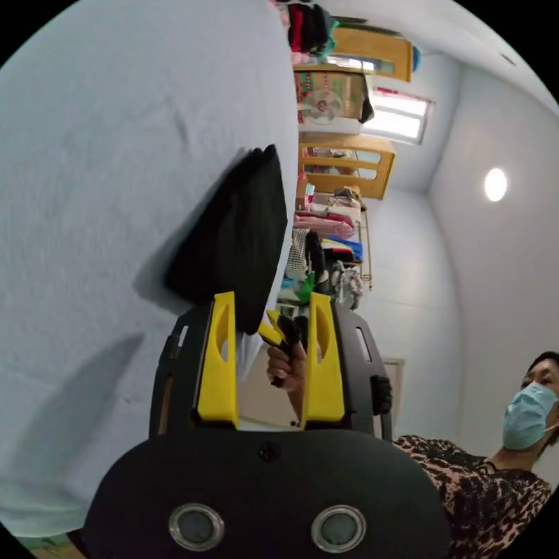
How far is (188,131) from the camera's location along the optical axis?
16.9cm

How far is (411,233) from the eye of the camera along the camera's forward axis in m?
2.862

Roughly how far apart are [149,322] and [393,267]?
301.8 cm

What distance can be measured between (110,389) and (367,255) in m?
2.931

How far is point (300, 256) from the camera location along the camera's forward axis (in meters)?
1.697

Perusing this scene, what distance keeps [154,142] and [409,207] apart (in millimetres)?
4120

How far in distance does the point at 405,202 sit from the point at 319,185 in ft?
5.508

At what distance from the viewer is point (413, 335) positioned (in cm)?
212.6

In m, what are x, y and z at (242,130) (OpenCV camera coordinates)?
(-0.059, -0.263, 0.290)

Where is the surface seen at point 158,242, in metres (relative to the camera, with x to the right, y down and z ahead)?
(-0.118, -0.038, 0.171)

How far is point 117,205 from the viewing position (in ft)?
0.385

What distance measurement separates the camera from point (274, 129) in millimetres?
466

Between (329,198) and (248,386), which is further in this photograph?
(329,198)

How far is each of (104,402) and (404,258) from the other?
10.764ft

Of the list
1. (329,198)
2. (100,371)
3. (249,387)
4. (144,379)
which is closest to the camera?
(100,371)

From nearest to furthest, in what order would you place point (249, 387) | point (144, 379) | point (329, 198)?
point (144, 379) → point (249, 387) → point (329, 198)

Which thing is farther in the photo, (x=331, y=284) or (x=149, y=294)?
(x=331, y=284)

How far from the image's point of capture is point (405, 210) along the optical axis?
10.206 feet

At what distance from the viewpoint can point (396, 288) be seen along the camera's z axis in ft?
8.044

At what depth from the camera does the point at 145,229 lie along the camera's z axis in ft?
0.498

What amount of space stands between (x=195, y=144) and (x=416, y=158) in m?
4.207

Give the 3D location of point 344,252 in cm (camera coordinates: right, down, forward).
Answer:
(71.9, -30.3, 212.2)

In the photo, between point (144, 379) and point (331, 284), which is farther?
point (331, 284)
